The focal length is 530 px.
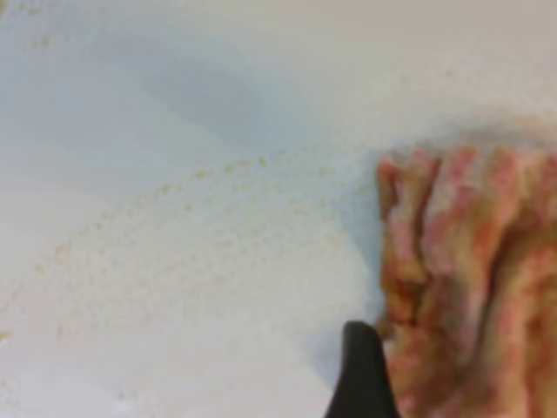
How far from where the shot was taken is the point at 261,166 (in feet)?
0.649

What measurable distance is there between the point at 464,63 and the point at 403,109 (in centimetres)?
2.5

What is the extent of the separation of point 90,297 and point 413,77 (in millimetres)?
148

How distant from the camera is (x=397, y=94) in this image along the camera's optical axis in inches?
7.47

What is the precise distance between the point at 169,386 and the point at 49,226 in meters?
0.079

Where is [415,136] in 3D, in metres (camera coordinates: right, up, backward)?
(0.052, 0.031, -0.189)

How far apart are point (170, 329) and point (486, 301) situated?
0.116m

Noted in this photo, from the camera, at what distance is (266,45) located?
0.643 ft

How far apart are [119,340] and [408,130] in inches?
5.37

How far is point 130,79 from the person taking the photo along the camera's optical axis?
20.3cm

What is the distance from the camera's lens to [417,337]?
0.163 meters

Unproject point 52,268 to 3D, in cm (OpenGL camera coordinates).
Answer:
(-8.6, -1.8, -21.2)

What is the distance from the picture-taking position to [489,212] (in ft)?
0.557

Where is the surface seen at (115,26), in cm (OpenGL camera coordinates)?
(-5.8, 7.5, -20.2)

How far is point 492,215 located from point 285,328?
84 mm

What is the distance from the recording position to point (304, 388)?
0.204m

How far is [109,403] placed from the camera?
0.214m

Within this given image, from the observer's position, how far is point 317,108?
0.640ft
